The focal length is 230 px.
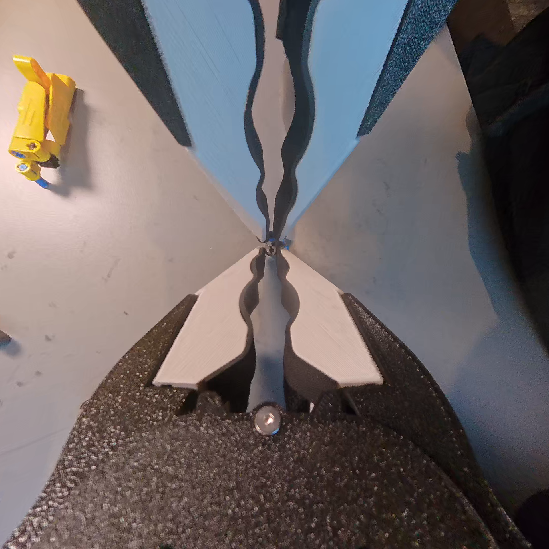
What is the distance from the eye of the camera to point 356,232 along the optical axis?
173mm

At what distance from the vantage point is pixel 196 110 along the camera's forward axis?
6.7 centimetres

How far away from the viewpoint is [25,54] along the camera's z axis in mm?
149

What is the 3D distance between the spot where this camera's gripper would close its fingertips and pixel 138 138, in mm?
120

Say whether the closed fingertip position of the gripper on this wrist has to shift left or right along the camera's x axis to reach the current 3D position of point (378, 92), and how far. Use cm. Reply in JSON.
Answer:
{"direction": "right", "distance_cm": 3.2}

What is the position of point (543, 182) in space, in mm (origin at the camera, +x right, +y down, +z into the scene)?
(173, -59, 148)

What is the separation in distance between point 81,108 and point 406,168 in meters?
0.24

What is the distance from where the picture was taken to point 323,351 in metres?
0.07

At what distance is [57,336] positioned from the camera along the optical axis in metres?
0.14

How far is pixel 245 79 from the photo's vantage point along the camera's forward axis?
63 millimetres

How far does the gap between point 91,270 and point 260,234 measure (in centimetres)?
11.0

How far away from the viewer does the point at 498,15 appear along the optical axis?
0.990 feet

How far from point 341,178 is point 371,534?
0.603 feet

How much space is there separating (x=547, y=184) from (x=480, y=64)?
0.14m

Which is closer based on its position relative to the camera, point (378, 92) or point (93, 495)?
point (93, 495)

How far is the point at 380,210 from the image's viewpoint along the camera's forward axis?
0.18 m

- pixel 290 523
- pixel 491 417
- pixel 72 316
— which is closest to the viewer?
pixel 290 523

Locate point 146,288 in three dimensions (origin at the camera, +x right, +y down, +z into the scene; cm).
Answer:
(-8.1, 0.9, 14.7)

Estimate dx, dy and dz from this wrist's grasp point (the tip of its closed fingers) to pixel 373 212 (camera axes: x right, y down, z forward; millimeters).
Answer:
(76, -33, 24)

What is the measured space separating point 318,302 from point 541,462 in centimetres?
24.3

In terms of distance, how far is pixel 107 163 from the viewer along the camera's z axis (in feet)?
0.49

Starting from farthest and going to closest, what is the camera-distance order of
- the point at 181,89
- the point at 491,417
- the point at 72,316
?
the point at 491,417 → the point at 72,316 → the point at 181,89

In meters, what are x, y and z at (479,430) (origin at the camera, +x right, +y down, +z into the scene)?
(0.152, 0.116, 0.171)

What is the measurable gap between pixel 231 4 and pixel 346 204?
0.455 feet

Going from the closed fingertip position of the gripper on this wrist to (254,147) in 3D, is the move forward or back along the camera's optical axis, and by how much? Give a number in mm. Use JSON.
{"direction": "back", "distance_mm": 70}

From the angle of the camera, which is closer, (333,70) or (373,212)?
(333,70)

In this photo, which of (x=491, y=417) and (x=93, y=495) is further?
(x=491, y=417)
